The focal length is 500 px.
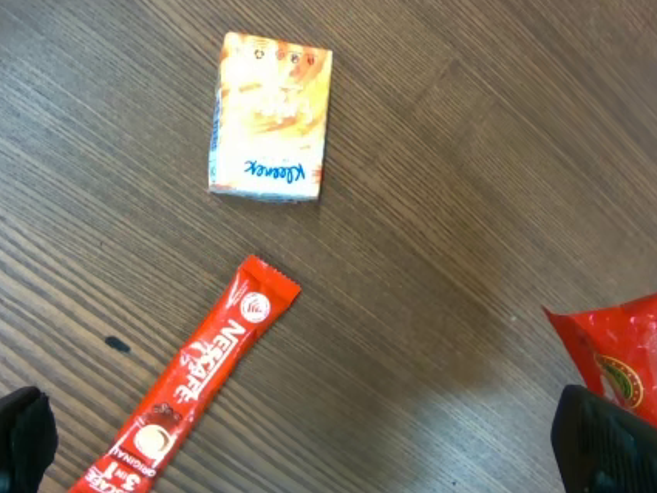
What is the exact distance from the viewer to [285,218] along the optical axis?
269 mm

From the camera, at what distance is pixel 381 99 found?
11.09 inches

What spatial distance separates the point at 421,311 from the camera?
299 mm

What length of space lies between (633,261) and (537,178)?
96 millimetres

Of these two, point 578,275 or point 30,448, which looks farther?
point 578,275

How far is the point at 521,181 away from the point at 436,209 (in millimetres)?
61

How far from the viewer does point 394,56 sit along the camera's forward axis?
0.282m

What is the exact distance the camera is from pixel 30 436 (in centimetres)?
8.6

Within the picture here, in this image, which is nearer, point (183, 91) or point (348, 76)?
point (183, 91)

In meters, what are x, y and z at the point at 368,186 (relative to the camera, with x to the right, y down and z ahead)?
(0.022, -0.034, 0.283)

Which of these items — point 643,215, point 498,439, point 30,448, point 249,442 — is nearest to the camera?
point 30,448

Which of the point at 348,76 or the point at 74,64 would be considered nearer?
the point at 74,64

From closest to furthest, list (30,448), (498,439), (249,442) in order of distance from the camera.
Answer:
(30,448) → (249,442) → (498,439)

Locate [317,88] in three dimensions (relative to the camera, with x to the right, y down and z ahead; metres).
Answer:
(-0.005, -0.076, 0.242)

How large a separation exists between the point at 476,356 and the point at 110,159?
0.778 ft

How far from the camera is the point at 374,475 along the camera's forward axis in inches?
11.70

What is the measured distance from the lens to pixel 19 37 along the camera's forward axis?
224 mm

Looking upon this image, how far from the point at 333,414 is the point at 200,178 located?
15.1 centimetres

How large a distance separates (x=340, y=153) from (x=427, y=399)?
0.154m

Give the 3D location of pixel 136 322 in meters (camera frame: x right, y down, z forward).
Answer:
(-0.097, 0.038, 0.250)

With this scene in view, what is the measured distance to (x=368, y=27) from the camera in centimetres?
27.6

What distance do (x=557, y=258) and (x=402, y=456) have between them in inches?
6.18

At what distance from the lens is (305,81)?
0.786 feet
